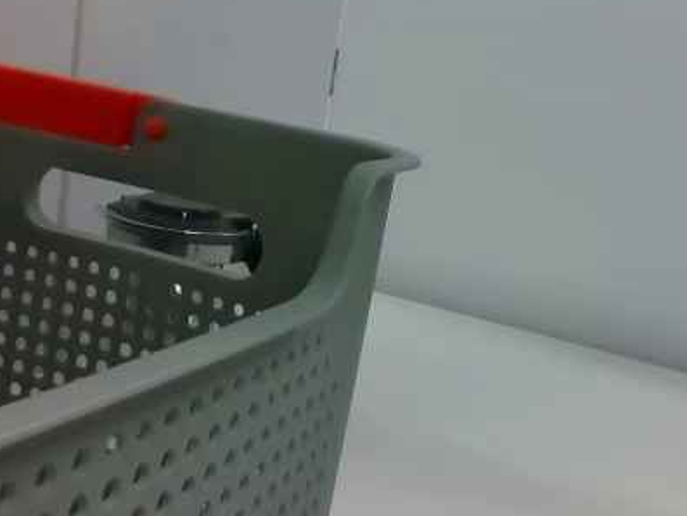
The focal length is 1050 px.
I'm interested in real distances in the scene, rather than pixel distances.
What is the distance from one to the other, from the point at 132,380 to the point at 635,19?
68.8 cm

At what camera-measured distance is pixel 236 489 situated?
0.281 m

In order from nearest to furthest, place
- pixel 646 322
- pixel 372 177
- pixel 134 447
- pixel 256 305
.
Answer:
pixel 134 447 < pixel 372 177 < pixel 256 305 < pixel 646 322

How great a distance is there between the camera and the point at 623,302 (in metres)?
0.852

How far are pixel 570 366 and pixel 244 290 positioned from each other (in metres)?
0.452

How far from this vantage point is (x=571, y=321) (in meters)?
0.874

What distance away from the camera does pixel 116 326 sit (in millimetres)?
433

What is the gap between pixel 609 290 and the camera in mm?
855

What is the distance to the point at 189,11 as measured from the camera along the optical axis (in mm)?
908

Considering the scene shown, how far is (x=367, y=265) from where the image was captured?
0.332 metres

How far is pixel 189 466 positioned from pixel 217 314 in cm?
16.5

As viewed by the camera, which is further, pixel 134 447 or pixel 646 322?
pixel 646 322

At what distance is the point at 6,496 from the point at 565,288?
0.721 meters

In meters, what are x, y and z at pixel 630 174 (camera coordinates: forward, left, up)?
(0.832, -0.228, 0.067)

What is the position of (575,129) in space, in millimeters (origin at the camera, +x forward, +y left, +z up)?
(847, -187, 104)

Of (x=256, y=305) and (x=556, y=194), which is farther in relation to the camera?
(x=556, y=194)

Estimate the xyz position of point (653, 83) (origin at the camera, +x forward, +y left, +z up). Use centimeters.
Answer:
(81.3, -24.0, 13.5)

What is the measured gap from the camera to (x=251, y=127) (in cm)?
39.8

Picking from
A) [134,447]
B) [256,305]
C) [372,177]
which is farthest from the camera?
[256,305]

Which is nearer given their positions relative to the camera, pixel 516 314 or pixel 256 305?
pixel 256 305

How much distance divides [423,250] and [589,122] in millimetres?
184

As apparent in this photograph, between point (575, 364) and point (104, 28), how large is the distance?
493 mm

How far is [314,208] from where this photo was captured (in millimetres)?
389
